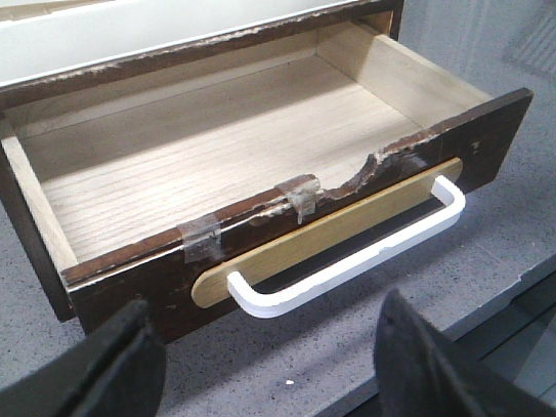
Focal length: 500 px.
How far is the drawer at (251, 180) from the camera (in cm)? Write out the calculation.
True span ≈ 35.7 cm
Edge pixels: (22, 235), (522, 116)
Span in the image = sqrt((522 - 22)^2 + (235 - 116)^2) = 514 px
Distance = focal length * true span / span in the image = 500 * 35.7 / 514 = 34.7 cm
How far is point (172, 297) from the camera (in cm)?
26.0
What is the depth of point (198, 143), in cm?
40.9
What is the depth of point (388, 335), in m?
0.11
